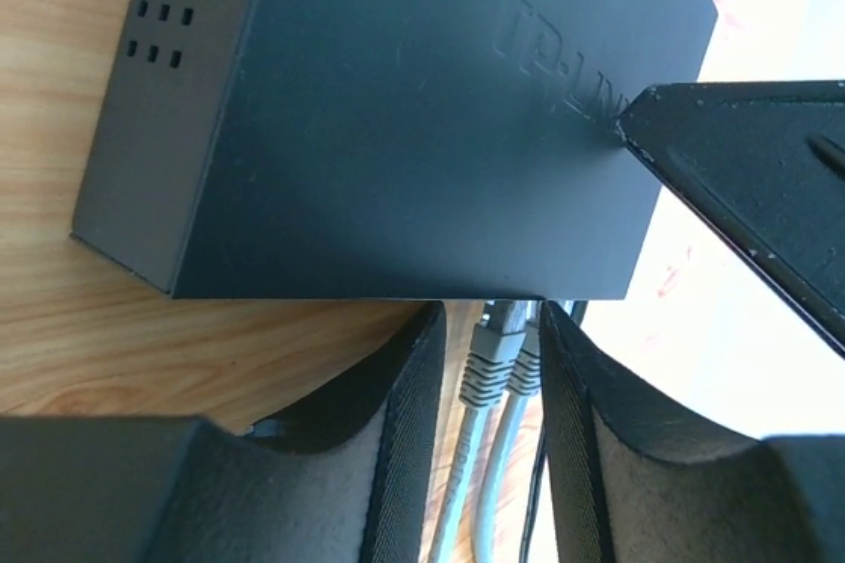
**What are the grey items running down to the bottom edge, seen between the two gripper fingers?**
Grey network cables

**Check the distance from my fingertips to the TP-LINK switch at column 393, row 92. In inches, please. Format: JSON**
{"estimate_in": 3.1}

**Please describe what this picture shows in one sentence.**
A dark box-shaped device with an embossed logo and vent holes rests on a wood-grain surface with grey cables connected to it, while dark gripper fingers reach in from below.

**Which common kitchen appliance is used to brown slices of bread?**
A toaster

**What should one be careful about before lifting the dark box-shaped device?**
Avoid straining the attached cables.

